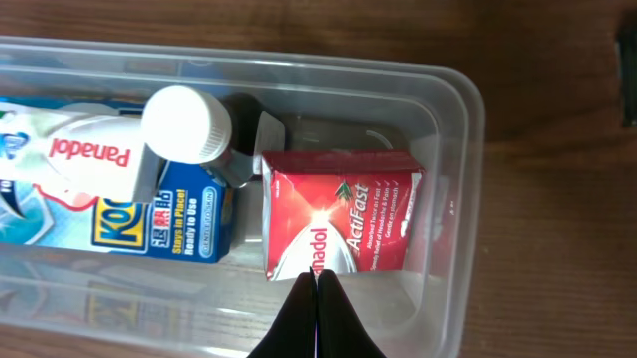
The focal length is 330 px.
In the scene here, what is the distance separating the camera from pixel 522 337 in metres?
0.225

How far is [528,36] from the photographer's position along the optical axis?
0.222 m

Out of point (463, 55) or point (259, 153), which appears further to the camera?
point (463, 55)

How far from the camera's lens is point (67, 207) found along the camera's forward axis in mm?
220

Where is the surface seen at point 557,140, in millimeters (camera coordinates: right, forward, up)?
(163, 221, 26)

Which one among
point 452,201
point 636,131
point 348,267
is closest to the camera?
point 452,201

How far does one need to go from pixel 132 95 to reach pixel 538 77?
271mm

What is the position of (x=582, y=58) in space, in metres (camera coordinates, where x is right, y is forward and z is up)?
(0.179, 0.219, 0.082)

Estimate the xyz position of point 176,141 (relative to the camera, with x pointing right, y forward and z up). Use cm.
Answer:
(-5.4, 12.3, 1.4)

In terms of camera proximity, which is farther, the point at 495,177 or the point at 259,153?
the point at 495,177

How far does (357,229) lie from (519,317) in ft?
0.486

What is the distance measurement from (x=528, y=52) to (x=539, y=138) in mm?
60

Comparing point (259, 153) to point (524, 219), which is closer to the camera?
point (259, 153)

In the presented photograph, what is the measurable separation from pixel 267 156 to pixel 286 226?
39mm

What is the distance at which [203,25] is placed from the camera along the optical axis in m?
0.241

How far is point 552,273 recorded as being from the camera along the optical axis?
0.222 metres

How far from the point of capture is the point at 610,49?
0.713 feet

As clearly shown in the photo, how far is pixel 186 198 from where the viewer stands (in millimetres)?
209

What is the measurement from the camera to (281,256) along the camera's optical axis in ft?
0.556

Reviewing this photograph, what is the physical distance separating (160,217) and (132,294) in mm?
85

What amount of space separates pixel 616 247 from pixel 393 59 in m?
0.198

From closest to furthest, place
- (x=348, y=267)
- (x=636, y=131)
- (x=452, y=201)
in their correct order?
(x=452, y=201), (x=348, y=267), (x=636, y=131)

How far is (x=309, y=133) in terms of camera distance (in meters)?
0.234
